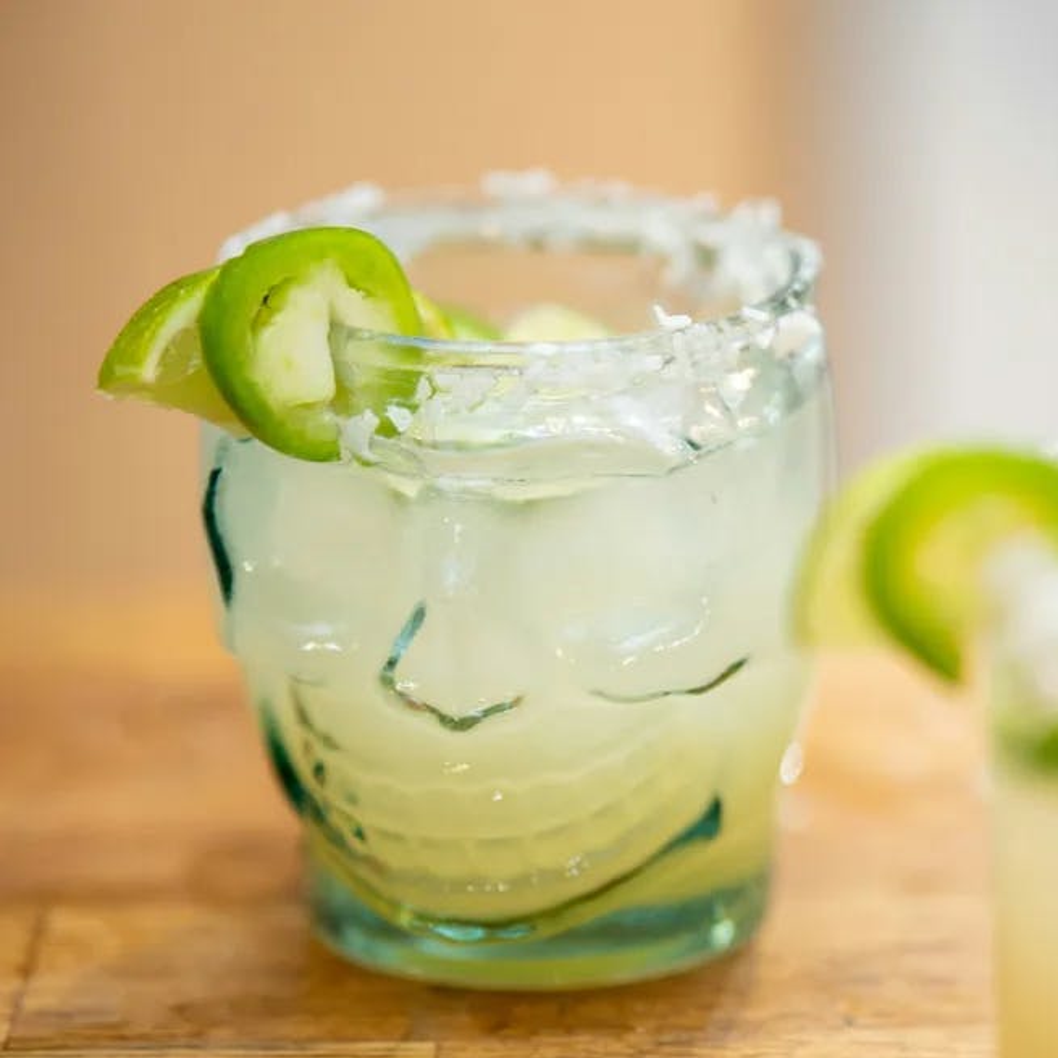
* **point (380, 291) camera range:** 588 mm.
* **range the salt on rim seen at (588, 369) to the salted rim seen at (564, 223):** 79 mm.
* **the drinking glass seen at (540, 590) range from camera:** 591 mm.
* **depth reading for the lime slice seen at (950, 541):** 520 mm.
